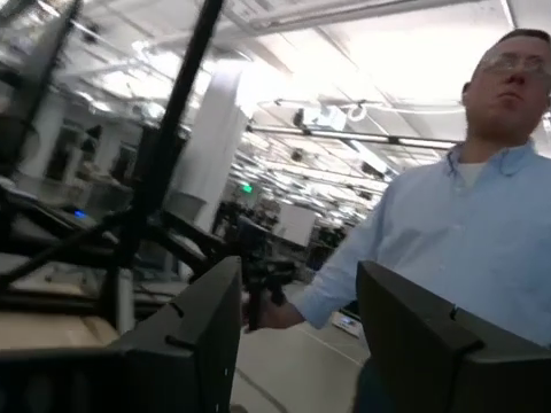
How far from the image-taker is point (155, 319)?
67mm

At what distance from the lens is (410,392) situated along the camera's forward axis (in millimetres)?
75

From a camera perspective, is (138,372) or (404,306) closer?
(138,372)

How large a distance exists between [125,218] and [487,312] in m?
0.715

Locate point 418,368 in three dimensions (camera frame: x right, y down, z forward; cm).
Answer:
(2.8, 3.2, 7.2)

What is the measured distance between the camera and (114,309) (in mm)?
823

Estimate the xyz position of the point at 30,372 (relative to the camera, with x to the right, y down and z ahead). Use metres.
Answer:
(-0.023, 0.015, 0.034)

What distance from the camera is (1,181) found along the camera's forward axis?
0.487m

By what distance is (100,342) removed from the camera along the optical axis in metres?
0.705

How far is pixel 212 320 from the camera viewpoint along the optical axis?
67mm

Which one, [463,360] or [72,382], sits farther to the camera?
[463,360]

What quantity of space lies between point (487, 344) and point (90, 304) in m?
0.895

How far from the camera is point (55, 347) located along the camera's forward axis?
2.046 ft

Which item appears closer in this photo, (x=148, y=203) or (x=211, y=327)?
(x=211, y=327)

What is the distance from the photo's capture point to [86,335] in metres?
0.709

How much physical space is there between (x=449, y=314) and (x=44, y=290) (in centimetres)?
89.6

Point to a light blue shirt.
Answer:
(497, 252)
